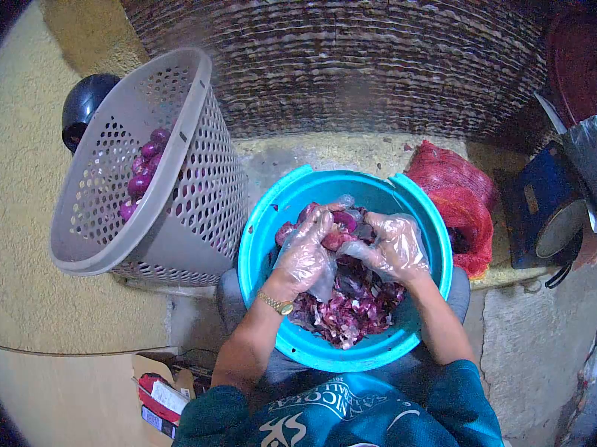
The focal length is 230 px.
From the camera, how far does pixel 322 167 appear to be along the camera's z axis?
0.662m

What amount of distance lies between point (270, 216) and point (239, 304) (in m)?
0.177

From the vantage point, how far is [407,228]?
0.317m

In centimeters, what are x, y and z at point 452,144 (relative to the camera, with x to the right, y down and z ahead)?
(54.0, -28.1, 64.8)

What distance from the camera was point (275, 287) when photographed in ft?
1.032

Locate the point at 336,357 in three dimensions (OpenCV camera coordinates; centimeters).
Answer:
(6.5, 24.0, 35.7)

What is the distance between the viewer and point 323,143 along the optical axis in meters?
0.689

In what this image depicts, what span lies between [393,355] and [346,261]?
0.657 ft

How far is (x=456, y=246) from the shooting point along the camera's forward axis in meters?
0.433

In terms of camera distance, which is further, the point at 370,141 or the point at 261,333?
the point at 370,141

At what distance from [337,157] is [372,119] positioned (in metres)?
0.164

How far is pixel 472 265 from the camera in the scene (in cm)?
40.7

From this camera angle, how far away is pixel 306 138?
70.6 centimetres

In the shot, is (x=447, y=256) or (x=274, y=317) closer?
(x=274, y=317)

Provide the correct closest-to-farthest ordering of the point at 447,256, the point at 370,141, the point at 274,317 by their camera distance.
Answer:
the point at 274,317 → the point at 447,256 → the point at 370,141

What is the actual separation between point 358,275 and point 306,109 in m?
0.472

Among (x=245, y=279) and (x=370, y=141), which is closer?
(x=245, y=279)

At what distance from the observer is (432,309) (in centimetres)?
30.7

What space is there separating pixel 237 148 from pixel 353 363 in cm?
69.3

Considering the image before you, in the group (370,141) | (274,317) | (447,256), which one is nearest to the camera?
(274,317)

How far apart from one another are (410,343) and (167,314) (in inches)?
38.30

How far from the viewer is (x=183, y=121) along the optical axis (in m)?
0.246

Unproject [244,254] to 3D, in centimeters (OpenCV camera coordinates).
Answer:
(-9.7, 5.6, 40.8)
